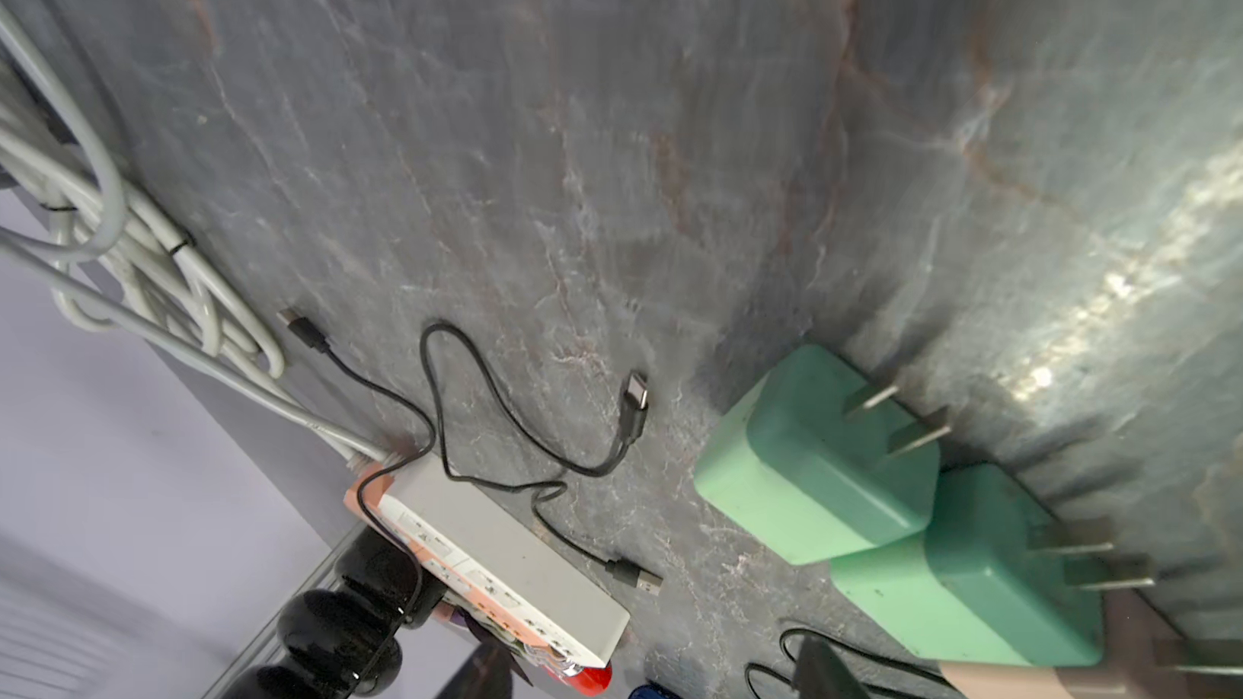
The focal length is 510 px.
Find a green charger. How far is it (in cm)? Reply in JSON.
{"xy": [820, 461], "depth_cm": 10.9}
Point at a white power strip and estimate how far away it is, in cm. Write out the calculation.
Position in the image: (474, 547)
Edges: (390, 477), (609, 656)
Size in the image = √((609 - 390)² + (656 - 477)²) = 283 px
Real size ≈ 15.8 cm
Distance from the camera = focal length × real size / size in the image = 510 × 15.8 / 283 = 28.5 cm
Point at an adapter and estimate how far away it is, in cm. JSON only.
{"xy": [988, 592], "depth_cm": 11.1}
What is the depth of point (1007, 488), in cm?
11.7
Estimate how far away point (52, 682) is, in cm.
53.1
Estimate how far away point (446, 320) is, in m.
0.194
